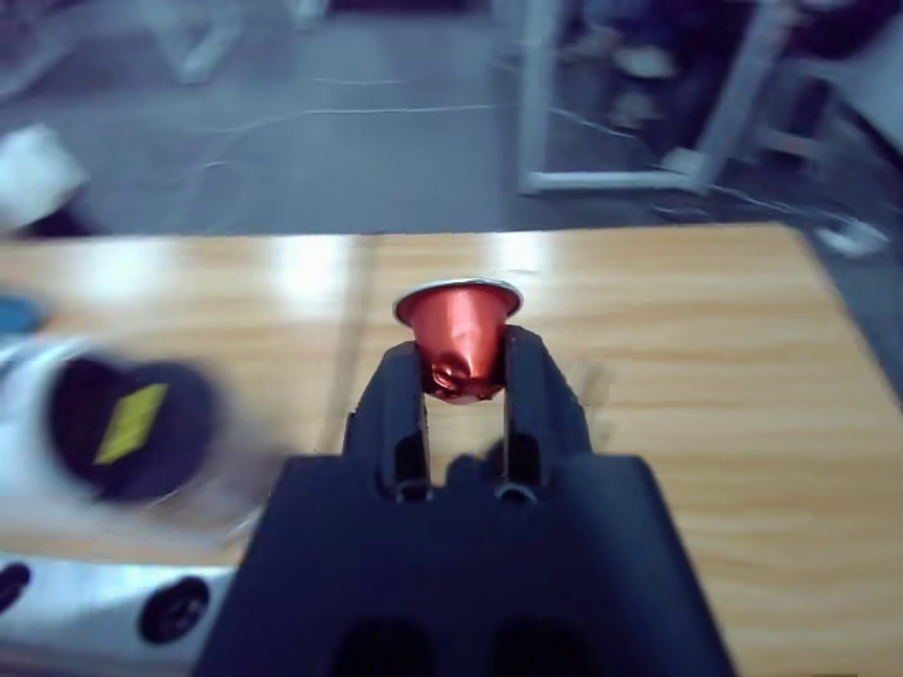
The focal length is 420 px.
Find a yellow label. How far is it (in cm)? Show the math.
Position in the image: (136, 409)
Edge pixels: (115, 461), (145, 387)
Size in pixels = √((145 - 115)² + (461 - 387)²) = 80 px
True size ≈ 4.9 cm
Distance = focal length · true size / size in pixels = 420 · 4.9 / 80 = 25.7 cm
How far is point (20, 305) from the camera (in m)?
0.530
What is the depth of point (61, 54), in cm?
270.1
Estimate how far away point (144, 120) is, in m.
2.170
